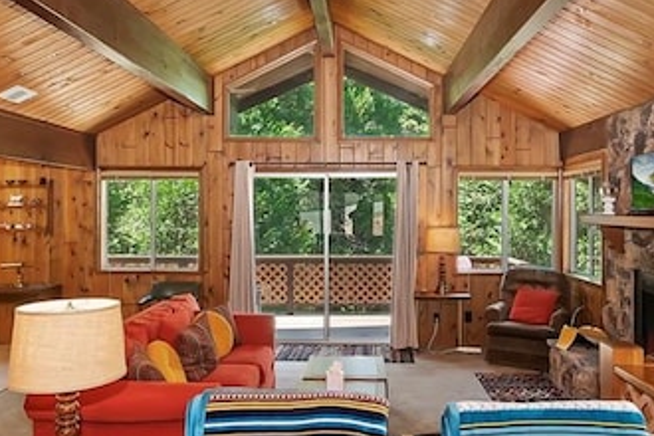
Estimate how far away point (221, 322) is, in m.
5.42
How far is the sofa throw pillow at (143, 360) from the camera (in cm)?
354.7
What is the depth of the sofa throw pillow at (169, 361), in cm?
392.3
